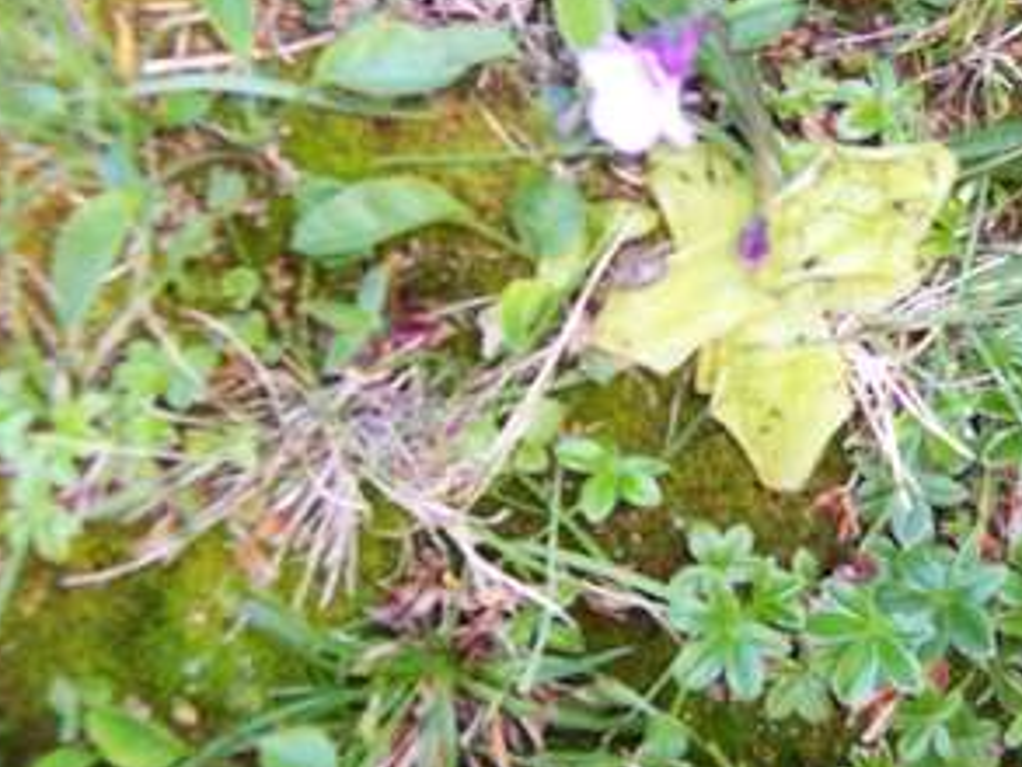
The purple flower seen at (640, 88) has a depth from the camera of 38.3 cm.
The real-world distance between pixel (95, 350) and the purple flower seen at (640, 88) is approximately 9.4 cm.
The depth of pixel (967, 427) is 40.1 cm.
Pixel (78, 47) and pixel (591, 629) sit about 12.3 cm from each other.
